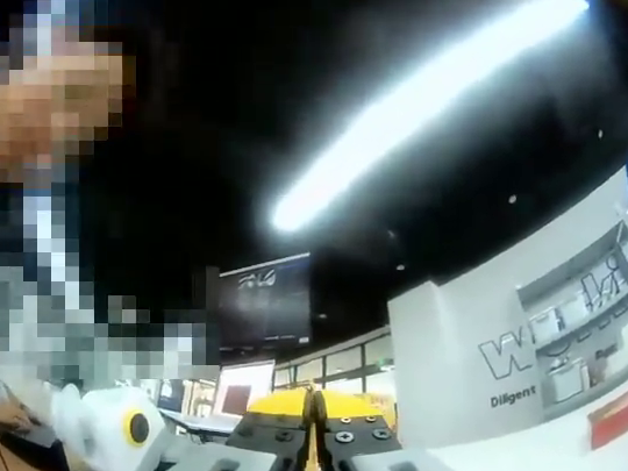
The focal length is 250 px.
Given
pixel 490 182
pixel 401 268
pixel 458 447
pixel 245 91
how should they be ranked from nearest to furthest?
1. pixel 458 447
2. pixel 245 91
3. pixel 490 182
4. pixel 401 268

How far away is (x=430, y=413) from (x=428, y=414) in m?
0.028

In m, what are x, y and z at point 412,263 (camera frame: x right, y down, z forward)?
(1.221, 0.322, 2.860)

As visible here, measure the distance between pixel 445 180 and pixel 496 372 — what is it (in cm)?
198.1

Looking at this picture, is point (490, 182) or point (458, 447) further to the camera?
point (490, 182)

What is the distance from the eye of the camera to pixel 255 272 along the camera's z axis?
3.164ft

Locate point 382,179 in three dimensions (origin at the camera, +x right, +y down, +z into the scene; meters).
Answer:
(0.633, -0.539, 2.212)

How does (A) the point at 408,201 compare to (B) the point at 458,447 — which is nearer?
(B) the point at 458,447

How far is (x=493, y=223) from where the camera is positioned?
2.394 meters

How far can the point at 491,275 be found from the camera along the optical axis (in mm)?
2232

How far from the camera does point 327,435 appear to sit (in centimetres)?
6.4

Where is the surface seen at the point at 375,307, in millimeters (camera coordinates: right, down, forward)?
(894, 1036, 3375)

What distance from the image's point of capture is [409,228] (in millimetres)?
2548

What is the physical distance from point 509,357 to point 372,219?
203.5 centimetres

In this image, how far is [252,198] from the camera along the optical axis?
2.204m

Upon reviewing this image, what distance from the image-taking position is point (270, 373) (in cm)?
69.3

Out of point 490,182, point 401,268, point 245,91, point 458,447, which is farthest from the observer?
point 401,268

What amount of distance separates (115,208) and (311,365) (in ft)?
13.665

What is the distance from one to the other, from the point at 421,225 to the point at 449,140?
1.002 metres

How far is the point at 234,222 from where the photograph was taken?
2.358 m

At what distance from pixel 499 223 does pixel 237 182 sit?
2.964 m

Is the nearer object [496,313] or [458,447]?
[458,447]

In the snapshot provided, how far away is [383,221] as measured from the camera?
2498mm
